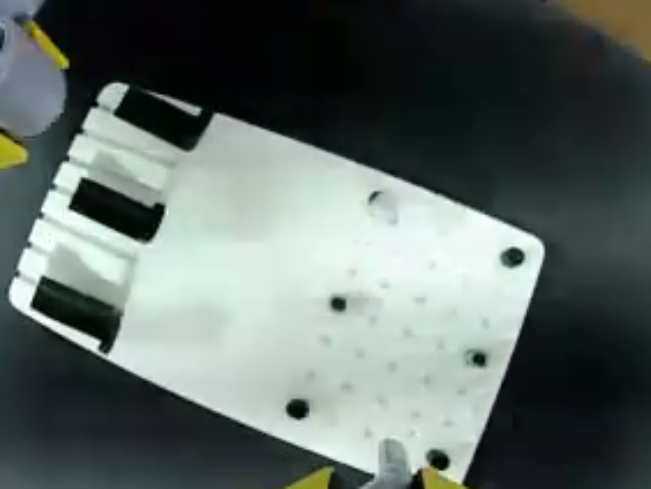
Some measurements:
Prompt: Length of the straight line joining the surface at column 603, row 390 and the surface at column 592, row 187?
Response: roughly 13.1 centimetres

Prompt: Length of the straight line joining the surface at column 365, row 148 and the surface at column 585, row 40?
Response: roughly 19.3 centimetres

Prompt: Length of the straight line joining the surface at column 407, row 1 and the surface at column 377, row 68?
Response: roughly 6.4 centimetres

Prompt: Find the distance between the surface at column 585, row 40 and the camera.
Response: roughly 30.6 centimetres

Prompt: Tell me the distance from the viewpoint to the surface at column 599, row 439.
Response: roughly 24.8 centimetres

Prompt: How much extra depth does the surface at column 377, row 68 have over the surface at column 603, row 390?
Response: roughly 4.6 centimetres

